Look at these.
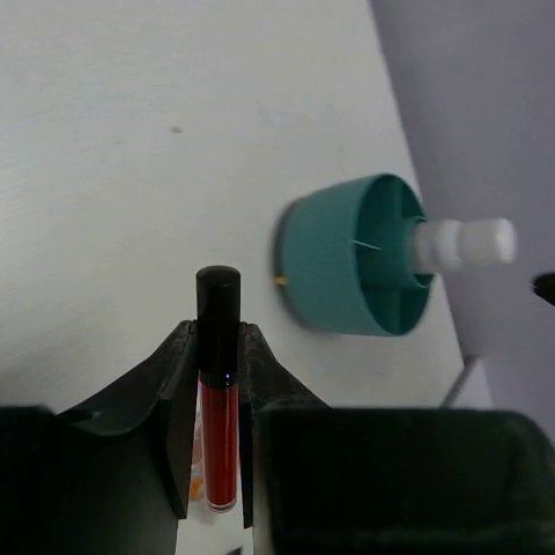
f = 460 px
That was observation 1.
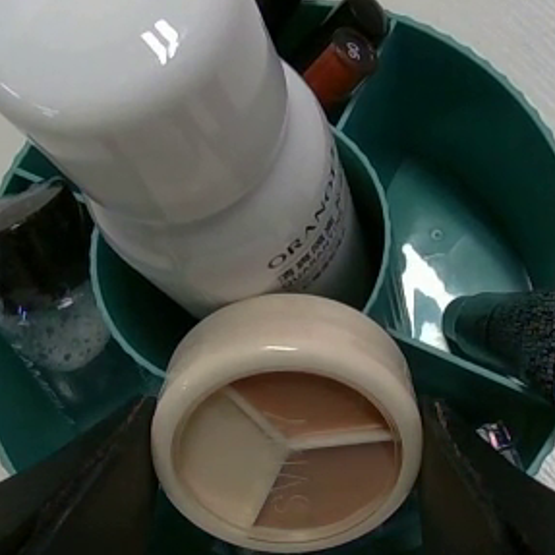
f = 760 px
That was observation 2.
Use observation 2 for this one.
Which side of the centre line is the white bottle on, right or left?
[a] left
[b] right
a

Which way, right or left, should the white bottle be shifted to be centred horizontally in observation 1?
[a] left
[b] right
a

